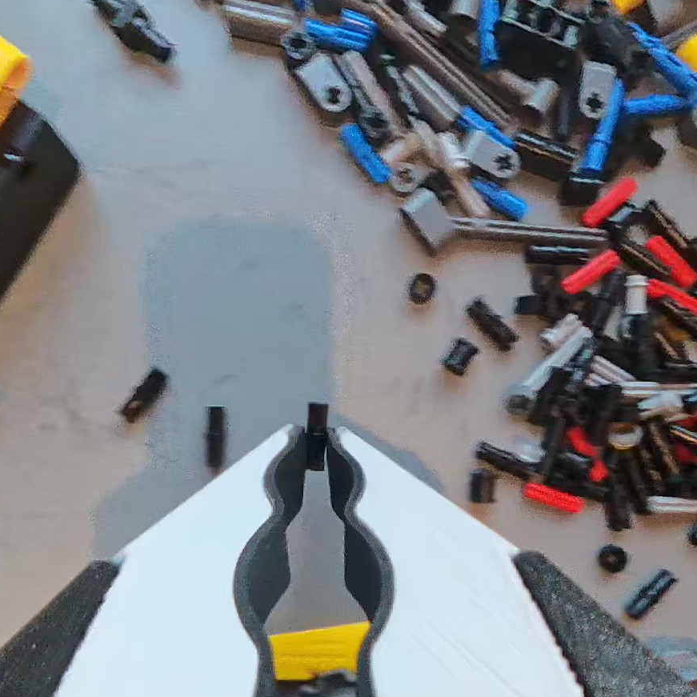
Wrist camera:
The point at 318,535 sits 0.170 meters from the camera.
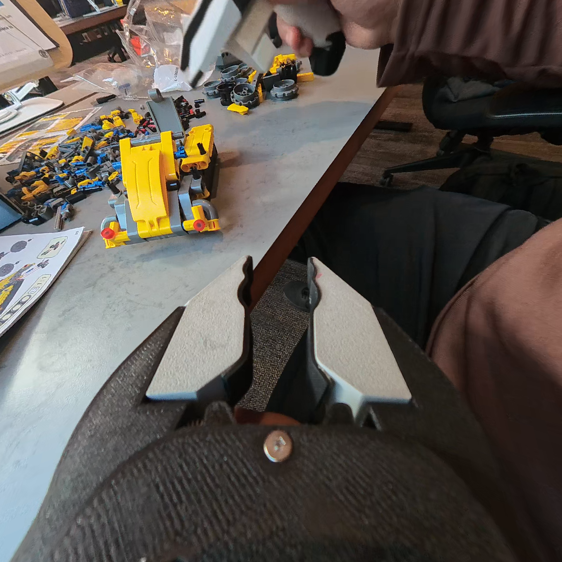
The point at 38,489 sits 0.107 meters from the camera.
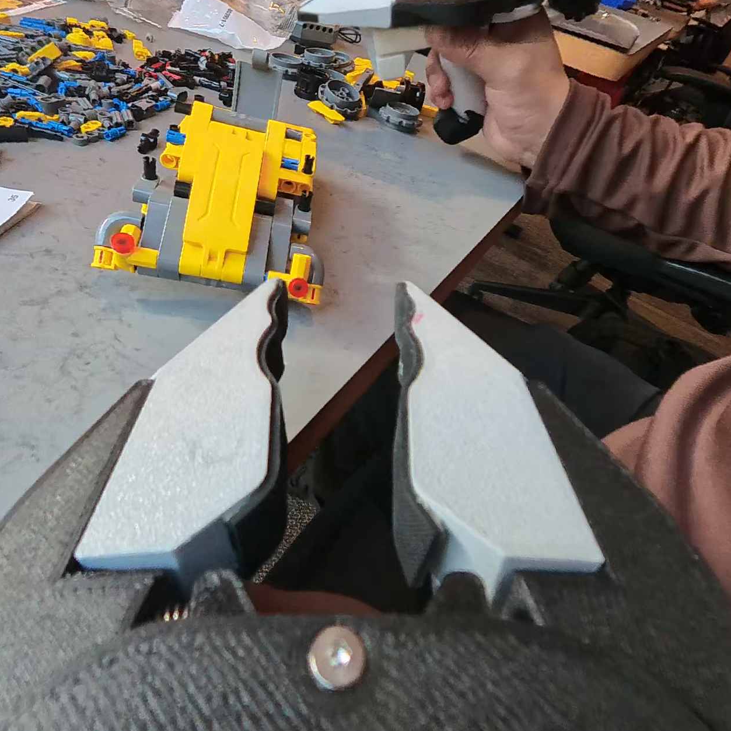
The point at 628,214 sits 0.362 meters from the camera.
